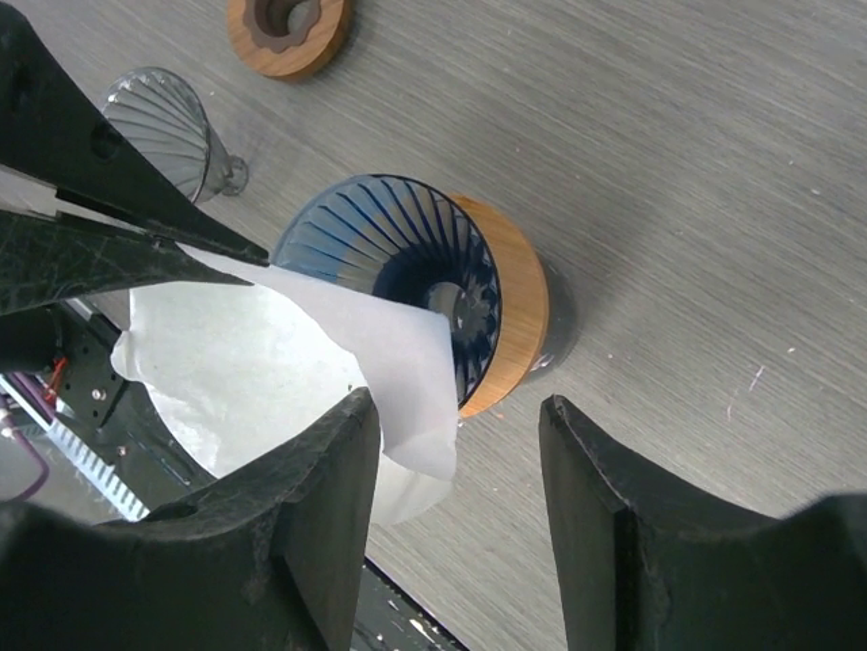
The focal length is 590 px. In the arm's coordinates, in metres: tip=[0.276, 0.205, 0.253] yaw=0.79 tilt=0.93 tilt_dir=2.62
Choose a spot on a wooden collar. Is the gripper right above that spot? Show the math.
Wooden collar: pixel (519, 305)
Spot straight below the gripper: (586, 365)
Error right in the image ≈ -0.008 m
Error up in the image ≈ 0.031 m
Image right, in the arm's axes = (cos(yaw), sin(yaw)) = (cos(0.79), sin(0.79)) = (0.704, 0.710)
Image up, in the arm's axes = (-sin(yaw), cos(yaw)) = (-0.710, 0.704)
Move = error right × image right + error up × image up = -0.008 × (0.704, 0.710) + 0.031 × (-0.710, 0.704) = (-0.028, 0.016) m
Goal = tip + move = (0.276, 0.205) + (-0.028, 0.016) = (0.248, 0.221) m
Distance to move = √((-0.028)² + 0.016²) = 0.032 m
Lined up (within 0.02 m)? 0.032 ≥ 0.02, so no
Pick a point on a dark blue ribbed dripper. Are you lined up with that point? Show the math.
Dark blue ribbed dripper: pixel (397, 258)
Spot straight below the gripper: (586, 365)
Error right in the image ≈ -0.062 m
Error up in the image ≈ 0.053 m
Image right, in the arm's axes = (cos(yaw), sin(yaw)) = (cos(0.79), sin(0.79)) = (0.704, 0.710)
Image up, in the arm's axes = (-sin(yaw), cos(yaw)) = (-0.710, 0.704)
Move = error right × image right + error up × image up = -0.062 × (0.704, 0.710) + 0.053 × (-0.710, 0.704) = (-0.081, -0.007) m
Goal = tip + move = (0.276, 0.205) + (-0.081, -0.007) = (0.195, 0.198) m
Distance to move = √((-0.081)² + (-0.007)²) = 0.081 m
Lined up (within 0.02 m)? 0.081 ≥ 0.02, so no
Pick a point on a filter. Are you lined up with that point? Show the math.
Filter: pixel (411, 366)
Spot straight below the gripper: (586, 365)
Error right in the image ≈ -0.021 m
Error up in the image ≈ 0.009 m
Image right, in the arm's axes = (cos(yaw), sin(yaw)) = (cos(0.79), sin(0.79)) = (0.704, 0.710)
Image up, in the arm's axes = (-sin(yaw), cos(yaw)) = (-0.710, 0.704)
Move = error right × image right + error up × image up = -0.021 × (0.704, 0.710) + 0.009 × (-0.710, 0.704) = (-0.021, -0.009) m
Goal = tip + move = (0.276, 0.205) + (-0.021, -0.009) = (0.255, 0.196) m
Distance to move = √((-0.021)² + (-0.009)²) = 0.023 m
Lined up (within 0.02 m)? 0.023 ≥ 0.02, so no
